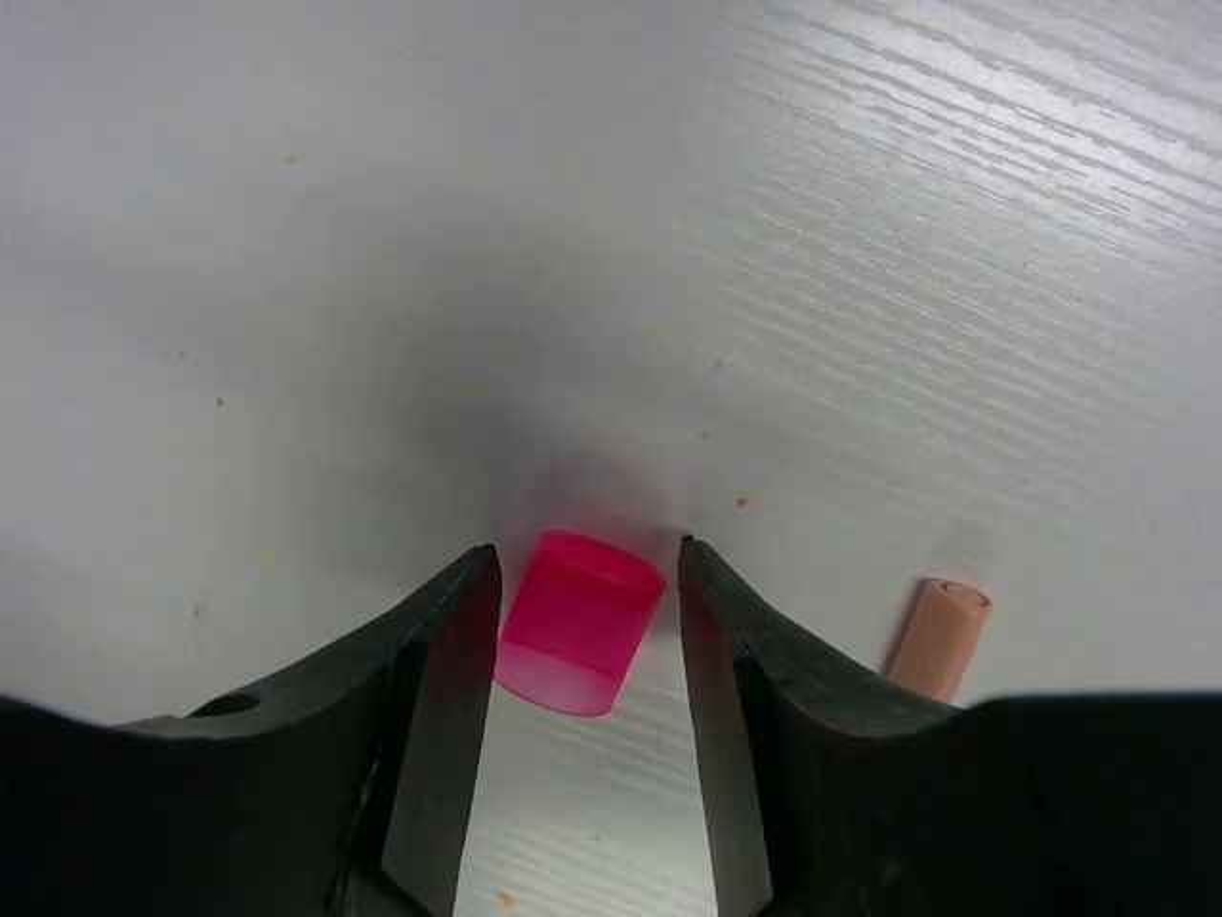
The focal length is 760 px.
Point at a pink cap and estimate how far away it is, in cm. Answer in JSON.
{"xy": [577, 623], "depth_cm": 14.5}
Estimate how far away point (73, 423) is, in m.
0.15
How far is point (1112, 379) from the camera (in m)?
0.13
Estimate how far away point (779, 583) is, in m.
0.15
